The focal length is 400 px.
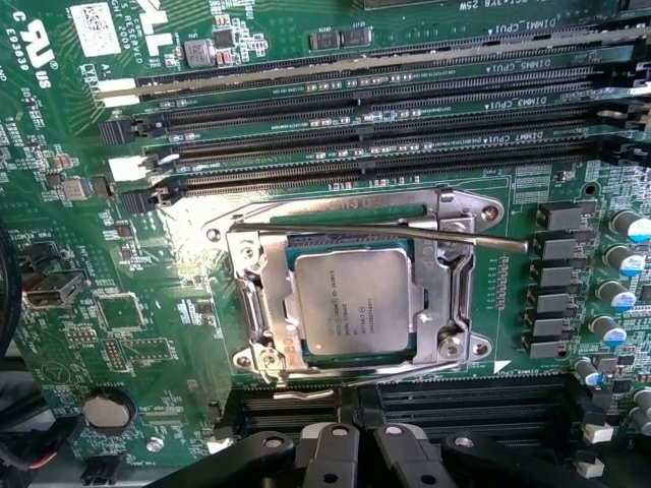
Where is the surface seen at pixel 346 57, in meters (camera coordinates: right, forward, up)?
(0.006, 0.116, 0.056)

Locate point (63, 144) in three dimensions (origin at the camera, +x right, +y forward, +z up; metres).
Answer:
(-0.087, 0.132, 0.035)

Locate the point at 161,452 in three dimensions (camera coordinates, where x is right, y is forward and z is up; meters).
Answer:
(-0.080, 0.193, -0.100)

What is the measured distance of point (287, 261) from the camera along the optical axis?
139mm

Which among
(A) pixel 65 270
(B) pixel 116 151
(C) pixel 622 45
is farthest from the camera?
(A) pixel 65 270

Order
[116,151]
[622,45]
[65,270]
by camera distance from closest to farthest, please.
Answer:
[622,45] < [116,151] < [65,270]

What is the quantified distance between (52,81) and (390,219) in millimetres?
116

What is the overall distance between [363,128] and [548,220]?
6.7 centimetres

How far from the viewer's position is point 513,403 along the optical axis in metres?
0.165

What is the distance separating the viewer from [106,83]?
104 mm

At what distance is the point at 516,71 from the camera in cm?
11.6

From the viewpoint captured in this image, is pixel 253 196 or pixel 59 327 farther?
pixel 59 327

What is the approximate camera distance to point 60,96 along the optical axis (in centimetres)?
12.5

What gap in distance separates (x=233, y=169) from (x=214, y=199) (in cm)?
1.4

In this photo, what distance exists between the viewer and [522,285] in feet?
0.478

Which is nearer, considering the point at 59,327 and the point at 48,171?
the point at 48,171

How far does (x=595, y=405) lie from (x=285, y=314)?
4.82 inches

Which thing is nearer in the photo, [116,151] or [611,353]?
[116,151]

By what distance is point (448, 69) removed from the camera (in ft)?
0.382

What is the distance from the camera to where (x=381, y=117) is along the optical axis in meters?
0.122

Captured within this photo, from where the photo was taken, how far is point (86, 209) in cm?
14.1

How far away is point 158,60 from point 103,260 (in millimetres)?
76

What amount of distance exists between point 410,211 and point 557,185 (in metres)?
0.048
